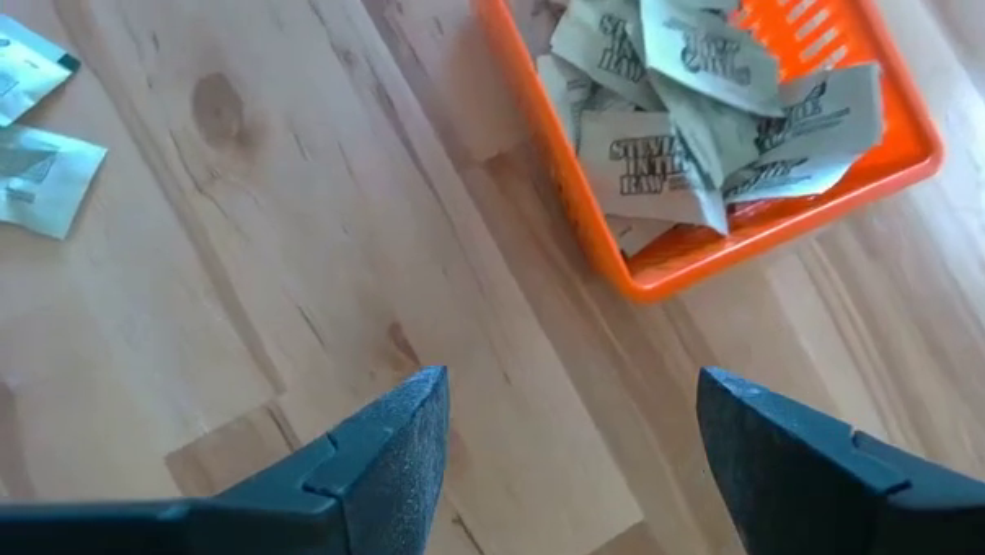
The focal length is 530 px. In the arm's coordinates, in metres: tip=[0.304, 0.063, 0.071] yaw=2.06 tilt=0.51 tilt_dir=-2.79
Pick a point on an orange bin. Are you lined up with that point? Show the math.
Orange bin: pixel (821, 33)
Going straight down, the gripper lands at: (539, 380)
Error right in the picture ~ 0.090 m
Error up in the picture ~ 0.115 m
Picture right, in the arm's axes = (cos(yaw), sin(yaw)) = (cos(2.06), sin(2.06)) = (-0.470, 0.883)
Picture up, in the arm's axes = (-sin(yaw), cos(yaw)) = (-0.883, -0.470)
Move = error right * picture right + error up * picture up = 0.090 * (-0.470, 0.883) + 0.115 * (-0.883, -0.470) = (-0.144, 0.025) m
Goal = tip + move = (0.304, 0.063) + (-0.144, 0.025) = (0.160, 0.088) m
Length of the move = sqrt((-0.144)**2 + 0.025**2) = 0.146 m
Lined up (within 0.02 m)? 0.146 >= 0.02, so no
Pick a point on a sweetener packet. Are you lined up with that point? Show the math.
Sweetener packet: pixel (702, 51)
Going straight down, the gripper lands at: (539, 380)
Error right in the picture ~ 0.050 m
Error up in the picture ~ 0.109 m
Picture right, in the arm's axes = (cos(yaw), sin(yaw)) = (cos(2.06), sin(2.06)) = (-0.470, 0.883)
Picture up, in the arm's axes = (-sin(yaw), cos(yaw)) = (-0.883, -0.470)
Move = error right * picture right + error up * picture up = 0.050 * (-0.470, 0.883) + 0.109 * (-0.883, -0.470) = (-0.120, -0.007) m
Goal = tip + move = (0.304, 0.063) + (-0.120, -0.007) = (0.184, 0.056) m
Length of the move = sqrt((-0.120)**2 + (-0.007)**2) = 0.120 m
Lined up (within 0.02 m)? 0.120 >= 0.02, so no
